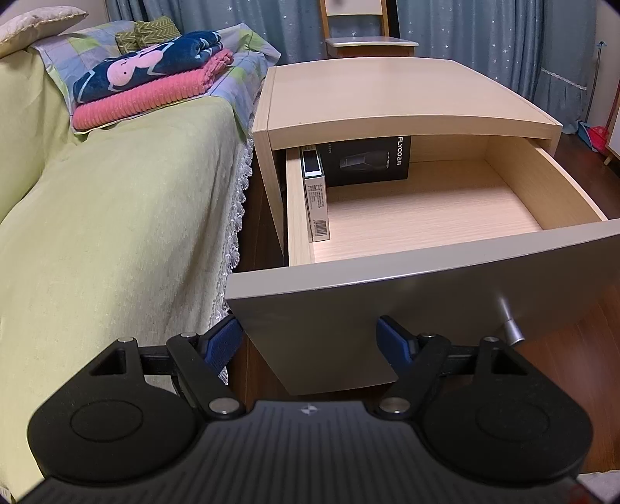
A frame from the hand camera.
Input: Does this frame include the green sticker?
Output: No.
Input: Locate a black FLYCO box with one point.
Output: (364, 159)
Input: Find the green cover. Give the pixel, then the depth in centimetres.
Output: (116, 233), 30 cm
Input: slim white box visible?
Output: Yes.
